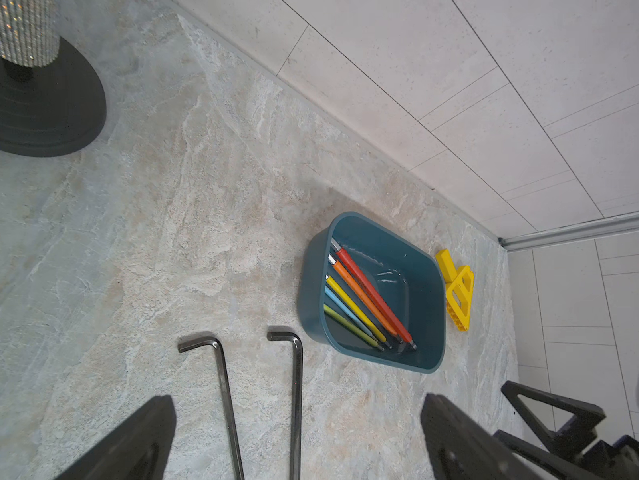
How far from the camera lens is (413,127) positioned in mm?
490

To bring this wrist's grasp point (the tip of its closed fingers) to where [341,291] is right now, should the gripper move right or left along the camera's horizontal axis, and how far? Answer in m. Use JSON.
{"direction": "right", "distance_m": 0.036}

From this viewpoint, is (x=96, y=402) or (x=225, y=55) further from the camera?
(x=225, y=55)

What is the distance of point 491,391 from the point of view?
23.17 inches

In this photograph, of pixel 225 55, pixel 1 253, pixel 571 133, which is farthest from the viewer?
pixel 571 133

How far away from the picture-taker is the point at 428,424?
91 mm

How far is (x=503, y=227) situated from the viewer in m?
0.758

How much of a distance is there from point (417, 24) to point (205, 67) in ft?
0.871

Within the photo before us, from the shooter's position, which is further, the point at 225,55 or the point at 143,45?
the point at 225,55

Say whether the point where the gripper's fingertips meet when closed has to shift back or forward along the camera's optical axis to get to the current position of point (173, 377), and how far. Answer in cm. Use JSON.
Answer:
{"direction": "forward", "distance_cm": 14.3}

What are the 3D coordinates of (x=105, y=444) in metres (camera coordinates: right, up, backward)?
(-0.055, -0.049, -0.063)

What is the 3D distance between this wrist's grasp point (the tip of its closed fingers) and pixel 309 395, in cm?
25.8

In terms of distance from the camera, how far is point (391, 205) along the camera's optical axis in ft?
1.645

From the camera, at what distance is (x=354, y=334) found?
382mm

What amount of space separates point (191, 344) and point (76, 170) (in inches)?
7.02

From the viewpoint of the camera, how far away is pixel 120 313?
8.69 inches

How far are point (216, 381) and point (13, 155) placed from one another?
25.1 centimetres

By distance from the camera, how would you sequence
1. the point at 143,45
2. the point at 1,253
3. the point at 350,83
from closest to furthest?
the point at 1,253
the point at 143,45
the point at 350,83

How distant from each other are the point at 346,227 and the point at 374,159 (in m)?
0.190

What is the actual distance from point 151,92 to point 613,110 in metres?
0.628

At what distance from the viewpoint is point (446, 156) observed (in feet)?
1.792

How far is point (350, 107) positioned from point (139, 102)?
31.2 cm

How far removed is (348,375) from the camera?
36.2 centimetres

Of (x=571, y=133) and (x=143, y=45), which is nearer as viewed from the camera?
(x=143, y=45)

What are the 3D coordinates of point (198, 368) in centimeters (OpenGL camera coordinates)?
(-11.9, -11.8, -25.0)

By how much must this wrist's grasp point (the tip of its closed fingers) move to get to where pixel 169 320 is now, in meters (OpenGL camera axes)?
(-0.137, -0.018, -0.151)

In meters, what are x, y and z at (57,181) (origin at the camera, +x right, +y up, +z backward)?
(-0.223, 0.047, -0.214)
